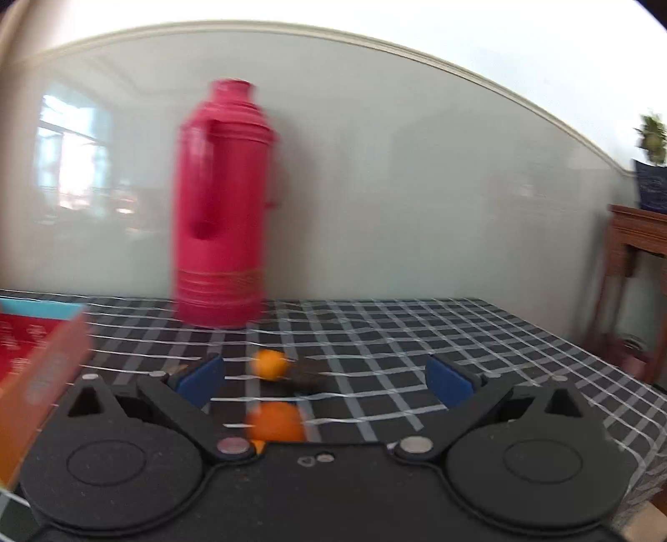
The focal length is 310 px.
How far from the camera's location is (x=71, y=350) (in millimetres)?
230

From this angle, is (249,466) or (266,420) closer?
(249,466)

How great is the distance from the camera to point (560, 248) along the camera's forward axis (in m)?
0.732

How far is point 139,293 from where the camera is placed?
50.5cm

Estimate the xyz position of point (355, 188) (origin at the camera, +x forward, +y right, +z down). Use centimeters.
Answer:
(55.7, 5.6, -17.6)

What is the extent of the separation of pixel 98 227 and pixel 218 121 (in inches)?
13.04

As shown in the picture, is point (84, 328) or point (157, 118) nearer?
point (84, 328)

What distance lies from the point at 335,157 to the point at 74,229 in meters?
0.527

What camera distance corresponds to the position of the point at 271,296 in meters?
0.564

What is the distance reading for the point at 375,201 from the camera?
1.876 ft

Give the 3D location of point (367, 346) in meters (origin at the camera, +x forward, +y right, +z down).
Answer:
(0.395, 0.055, 0.082)

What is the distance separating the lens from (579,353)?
0.361 m

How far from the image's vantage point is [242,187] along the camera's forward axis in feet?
1.246

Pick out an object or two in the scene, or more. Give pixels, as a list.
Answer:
- tray (38, 359)
- wooden stand (616, 252)

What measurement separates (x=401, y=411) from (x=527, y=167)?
727 mm

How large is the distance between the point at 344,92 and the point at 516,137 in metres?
0.463

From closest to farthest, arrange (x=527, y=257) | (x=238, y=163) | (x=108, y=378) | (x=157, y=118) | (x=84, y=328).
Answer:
(x=108, y=378) → (x=84, y=328) → (x=238, y=163) → (x=157, y=118) → (x=527, y=257)

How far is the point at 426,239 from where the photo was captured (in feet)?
2.015
